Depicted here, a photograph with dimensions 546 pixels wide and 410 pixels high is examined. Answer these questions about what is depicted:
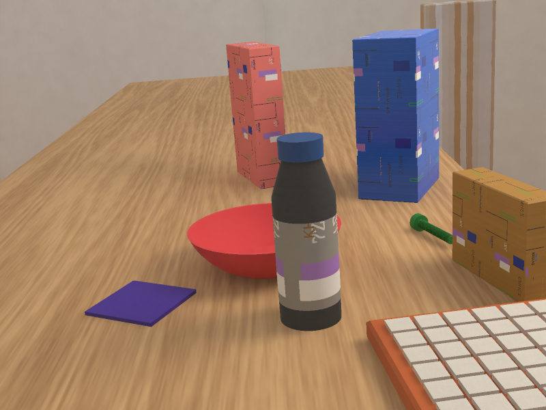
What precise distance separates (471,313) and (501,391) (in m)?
0.090

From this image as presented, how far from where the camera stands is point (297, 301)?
47.9 centimetres

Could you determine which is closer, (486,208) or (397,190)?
(486,208)

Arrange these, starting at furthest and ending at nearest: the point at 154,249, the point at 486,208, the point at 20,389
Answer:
the point at 154,249 → the point at 486,208 → the point at 20,389

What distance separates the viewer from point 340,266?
58.8 centimetres

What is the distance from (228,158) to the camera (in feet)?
3.205

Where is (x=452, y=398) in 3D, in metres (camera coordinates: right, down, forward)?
(0.092, 0.099, 0.369)

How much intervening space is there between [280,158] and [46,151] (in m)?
0.743

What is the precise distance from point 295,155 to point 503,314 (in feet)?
0.538

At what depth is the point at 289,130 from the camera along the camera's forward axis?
112.8 cm

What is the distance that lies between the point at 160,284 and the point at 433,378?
0.841 ft

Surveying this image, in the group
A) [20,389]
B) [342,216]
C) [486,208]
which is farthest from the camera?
[342,216]

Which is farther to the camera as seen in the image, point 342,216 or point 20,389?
point 342,216

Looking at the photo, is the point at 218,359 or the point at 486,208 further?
the point at 486,208

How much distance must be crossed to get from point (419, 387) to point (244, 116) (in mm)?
504

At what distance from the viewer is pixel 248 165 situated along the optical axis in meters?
0.853

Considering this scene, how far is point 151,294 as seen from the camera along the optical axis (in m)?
0.554

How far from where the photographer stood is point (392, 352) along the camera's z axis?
421 millimetres

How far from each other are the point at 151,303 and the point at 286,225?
13.7cm

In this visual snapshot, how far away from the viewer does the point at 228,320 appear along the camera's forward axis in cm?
50.8

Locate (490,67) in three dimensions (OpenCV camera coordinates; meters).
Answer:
(0.738, -0.465, 2.444)

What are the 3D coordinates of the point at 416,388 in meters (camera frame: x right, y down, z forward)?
(0.076, 0.098, 0.383)

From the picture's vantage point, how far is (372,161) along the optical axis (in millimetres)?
739
